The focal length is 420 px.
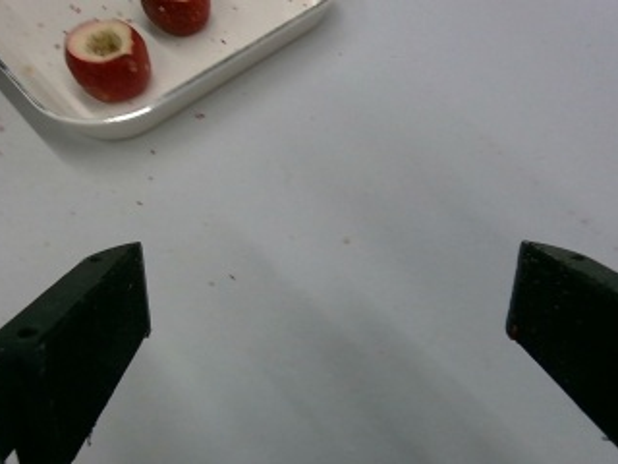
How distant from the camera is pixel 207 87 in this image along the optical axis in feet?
0.550

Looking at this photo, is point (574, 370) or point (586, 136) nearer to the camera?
point (574, 370)

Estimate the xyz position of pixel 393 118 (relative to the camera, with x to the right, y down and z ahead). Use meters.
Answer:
(0.036, -0.049, 0.182)

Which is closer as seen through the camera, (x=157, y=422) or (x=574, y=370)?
(x=574, y=370)

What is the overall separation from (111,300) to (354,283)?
0.292 ft

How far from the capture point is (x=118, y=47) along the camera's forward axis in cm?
16.1

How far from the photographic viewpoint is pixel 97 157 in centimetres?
15.8

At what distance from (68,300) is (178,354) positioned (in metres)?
0.069

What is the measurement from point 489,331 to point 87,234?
0.470 feet

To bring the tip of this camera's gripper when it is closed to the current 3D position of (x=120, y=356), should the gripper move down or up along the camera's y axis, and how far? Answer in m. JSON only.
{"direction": "down", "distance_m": 0.018}

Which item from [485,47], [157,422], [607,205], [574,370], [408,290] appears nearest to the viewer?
[574,370]

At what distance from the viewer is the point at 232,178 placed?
16.0 cm

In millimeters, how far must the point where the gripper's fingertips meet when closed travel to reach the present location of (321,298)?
35

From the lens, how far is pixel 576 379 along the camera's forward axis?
0.075 m

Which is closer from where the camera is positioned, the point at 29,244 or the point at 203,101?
the point at 29,244

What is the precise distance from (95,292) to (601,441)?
0.502ft

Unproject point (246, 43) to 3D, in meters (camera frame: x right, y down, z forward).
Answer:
(-0.029, -0.085, 0.188)

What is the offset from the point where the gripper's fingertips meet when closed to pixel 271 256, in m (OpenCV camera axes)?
(-0.017, 0.002, 0.036)

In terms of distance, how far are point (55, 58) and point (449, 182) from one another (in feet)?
0.567

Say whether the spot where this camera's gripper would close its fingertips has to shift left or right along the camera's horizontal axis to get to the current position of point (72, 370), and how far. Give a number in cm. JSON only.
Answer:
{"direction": "left", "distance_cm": 4.0}

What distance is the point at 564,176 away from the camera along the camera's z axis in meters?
0.179

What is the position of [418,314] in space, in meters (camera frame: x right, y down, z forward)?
(0.037, 0.028, 0.145)

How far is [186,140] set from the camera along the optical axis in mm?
166

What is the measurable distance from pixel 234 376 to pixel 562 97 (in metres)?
0.190

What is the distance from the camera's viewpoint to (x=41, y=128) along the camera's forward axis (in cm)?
16.1

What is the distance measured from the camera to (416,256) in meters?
0.155

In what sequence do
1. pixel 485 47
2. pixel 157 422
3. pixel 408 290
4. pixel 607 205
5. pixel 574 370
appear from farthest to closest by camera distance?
pixel 485 47 > pixel 607 205 > pixel 408 290 > pixel 157 422 > pixel 574 370
